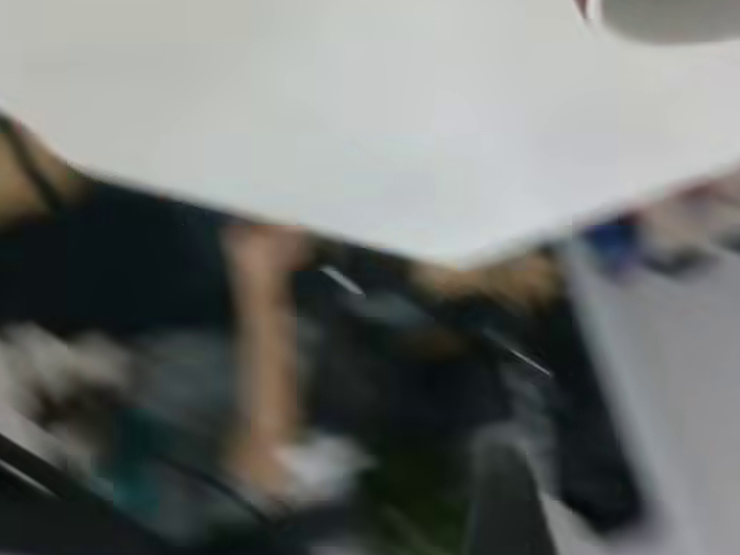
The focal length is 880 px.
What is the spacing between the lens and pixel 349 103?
16.02 inches

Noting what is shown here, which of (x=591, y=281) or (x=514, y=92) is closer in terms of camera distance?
(x=514, y=92)

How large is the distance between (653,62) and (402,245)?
27.9 centimetres

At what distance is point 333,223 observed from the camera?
22.97 inches

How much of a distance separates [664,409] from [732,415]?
0.338 ft

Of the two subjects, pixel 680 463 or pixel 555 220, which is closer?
pixel 555 220

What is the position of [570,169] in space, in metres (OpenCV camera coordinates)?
(0.133, -0.071, 0.591)

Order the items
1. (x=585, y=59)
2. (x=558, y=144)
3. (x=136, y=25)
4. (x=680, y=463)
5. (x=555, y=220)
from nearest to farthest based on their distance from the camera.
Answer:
1. (x=136, y=25)
2. (x=585, y=59)
3. (x=558, y=144)
4. (x=555, y=220)
5. (x=680, y=463)

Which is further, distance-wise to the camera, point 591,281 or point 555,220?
point 591,281

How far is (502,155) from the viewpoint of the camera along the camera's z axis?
1.735 ft

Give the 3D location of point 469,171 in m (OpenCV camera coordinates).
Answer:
(0.061, -0.065, 0.545)

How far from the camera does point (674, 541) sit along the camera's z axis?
1440 millimetres

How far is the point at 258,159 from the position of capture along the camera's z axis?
0.45 m

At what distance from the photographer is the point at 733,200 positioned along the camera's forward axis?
4.729ft

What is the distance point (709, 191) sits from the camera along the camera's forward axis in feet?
4.80

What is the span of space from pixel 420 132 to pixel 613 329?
1.15 m

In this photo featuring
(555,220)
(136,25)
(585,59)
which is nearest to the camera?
(136,25)

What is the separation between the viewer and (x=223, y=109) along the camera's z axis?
0.38m

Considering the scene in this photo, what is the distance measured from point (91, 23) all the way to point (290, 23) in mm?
71

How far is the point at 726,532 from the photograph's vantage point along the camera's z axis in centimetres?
140.0

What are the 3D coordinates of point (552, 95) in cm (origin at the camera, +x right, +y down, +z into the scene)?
(9.3, -9.3, 45.4)

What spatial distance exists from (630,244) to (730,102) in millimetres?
1024

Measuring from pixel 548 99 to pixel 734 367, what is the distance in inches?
43.01
